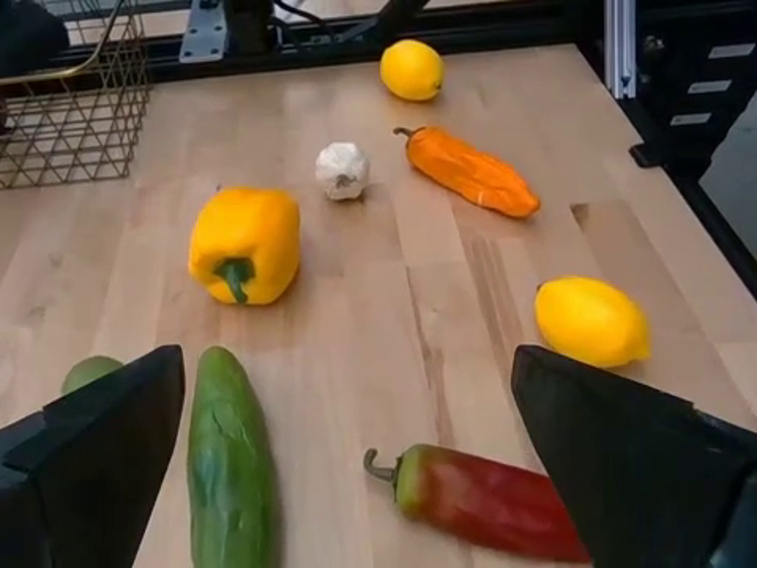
### If this image were displayed mirrored, would the yellow pepper near [245, 235] show up on the left or right half?
right

### Relative to the cucumber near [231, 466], is a leftward gripper move in the camera view a move away from or toward it?
toward

### Gripper yanks the cucumber sideways, camera view: which way does it go, right or left?
right

### To push the long red pepper near [483, 499] toward the yellow pepper near [245, 235], should I put my hand on the left or right side of the long red pepper near [483, 499], as seen from the camera?
right

